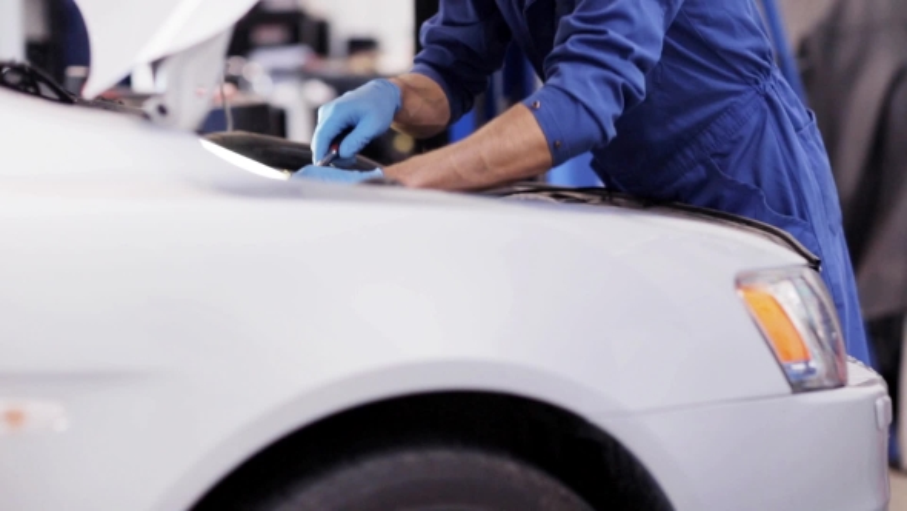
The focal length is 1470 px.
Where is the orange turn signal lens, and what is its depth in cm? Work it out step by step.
Location: (777, 325)
Edges: (749, 288), (801, 360)
Apparent size = √((801 - 749)² + (360 - 288)²) = 89 px
True size ≈ 12.1 cm
Distance from the camera = focal length · true size / apparent size = 1470 · 12.1 / 89 = 199.9 cm
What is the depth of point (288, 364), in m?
1.775
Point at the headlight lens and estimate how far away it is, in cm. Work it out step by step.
Location: (798, 325)
Edges: (766, 271), (835, 387)
Apparent size = √((835 - 766)² + (387 - 271)²) = 135 px
True size ≈ 18.6 cm
Distance from the camera = focal length · true size / apparent size = 1470 · 18.6 / 135 = 202.5 cm
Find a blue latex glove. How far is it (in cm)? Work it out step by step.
Location: (355, 116)
Edges: (312, 151), (398, 88)
Apparent size = √((398 - 312)² + (151 - 88)²) = 107 px
True size ≈ 19.5 cm
Distance from the camera = focal length · true size / apparent size = 1470 · 19.5 / 107 = 267.9 cm
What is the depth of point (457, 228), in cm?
185.9
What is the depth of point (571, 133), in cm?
227.6
